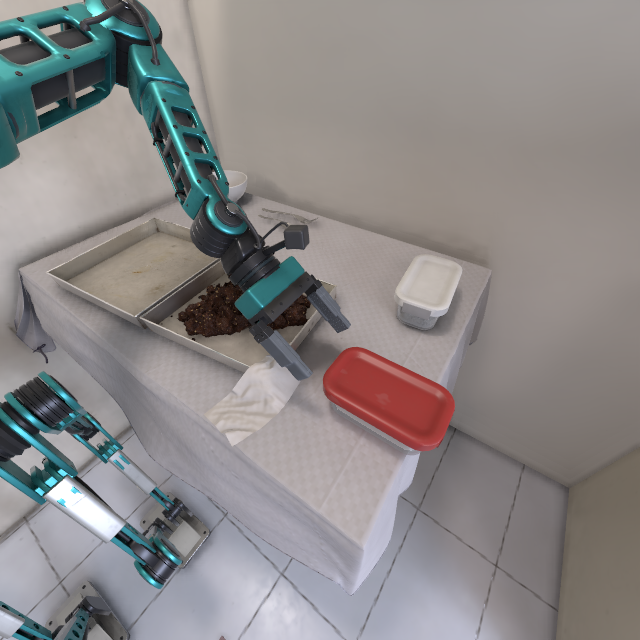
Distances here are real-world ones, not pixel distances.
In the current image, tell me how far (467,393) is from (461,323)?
60.4 centimetres

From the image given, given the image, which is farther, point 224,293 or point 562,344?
point 562,344

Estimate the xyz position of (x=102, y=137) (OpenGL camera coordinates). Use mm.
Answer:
(-554, 464, -792)

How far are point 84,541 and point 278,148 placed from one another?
1.35 meters

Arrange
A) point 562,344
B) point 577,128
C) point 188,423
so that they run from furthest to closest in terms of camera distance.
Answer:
point 562,344, point 577,128, point 188,423

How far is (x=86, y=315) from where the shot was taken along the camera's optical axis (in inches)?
24.20

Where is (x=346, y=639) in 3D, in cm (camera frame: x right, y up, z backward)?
(7.0, -84.3, -82.1)

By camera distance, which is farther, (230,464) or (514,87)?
(514,87)

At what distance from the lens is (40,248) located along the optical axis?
775 mm

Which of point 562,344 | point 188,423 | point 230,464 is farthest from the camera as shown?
point 562,344

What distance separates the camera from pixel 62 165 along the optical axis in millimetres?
747

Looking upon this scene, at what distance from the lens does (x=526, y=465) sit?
1.14 metres

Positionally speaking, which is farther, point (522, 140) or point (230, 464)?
point (522, 140)

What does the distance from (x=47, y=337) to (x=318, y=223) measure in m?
0.80

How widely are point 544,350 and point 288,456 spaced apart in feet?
2.56

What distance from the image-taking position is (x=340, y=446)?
43.0 centimetres

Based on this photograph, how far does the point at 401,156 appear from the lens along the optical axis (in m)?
0.76

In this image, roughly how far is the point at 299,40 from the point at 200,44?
0.35 m

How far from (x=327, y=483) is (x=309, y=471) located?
27 mm

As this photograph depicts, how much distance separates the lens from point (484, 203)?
714 millimetres

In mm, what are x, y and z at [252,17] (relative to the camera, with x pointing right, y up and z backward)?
(-165, 739, -760)

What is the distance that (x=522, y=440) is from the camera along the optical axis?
1.08m

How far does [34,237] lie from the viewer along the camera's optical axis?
2.483ft
